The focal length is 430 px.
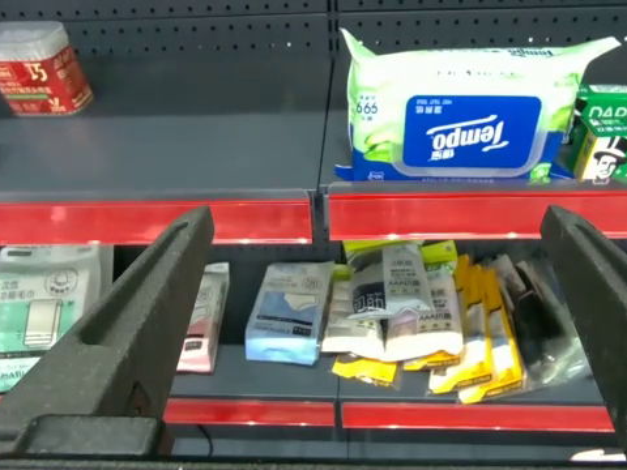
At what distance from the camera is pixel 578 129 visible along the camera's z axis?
327 mm

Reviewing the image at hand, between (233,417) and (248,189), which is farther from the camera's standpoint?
(233,417)

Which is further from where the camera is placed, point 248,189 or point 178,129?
point 178,129

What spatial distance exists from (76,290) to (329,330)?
423 mm

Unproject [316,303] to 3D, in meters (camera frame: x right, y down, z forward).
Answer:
(0.006, 0.112, 0.716)

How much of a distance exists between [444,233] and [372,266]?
1.252ft

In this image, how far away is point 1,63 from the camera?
1.502 feet

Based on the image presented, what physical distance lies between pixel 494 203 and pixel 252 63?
0.377 m

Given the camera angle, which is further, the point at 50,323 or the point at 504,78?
the point at 50,323

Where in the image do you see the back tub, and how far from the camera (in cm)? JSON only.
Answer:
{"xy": [32, 72], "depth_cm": 46.2}

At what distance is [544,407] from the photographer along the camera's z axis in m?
0.601

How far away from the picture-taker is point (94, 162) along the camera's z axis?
1.386 ft

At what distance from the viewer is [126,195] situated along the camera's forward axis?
38.0 centimetres

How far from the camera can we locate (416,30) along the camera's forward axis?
53.6 cm

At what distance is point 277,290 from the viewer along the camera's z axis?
74.0 cm

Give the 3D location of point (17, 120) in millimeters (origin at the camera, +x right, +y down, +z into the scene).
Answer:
(-327, -127, 502)

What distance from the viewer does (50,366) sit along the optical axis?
3.11 inches

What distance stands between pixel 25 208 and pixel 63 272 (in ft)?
1.356
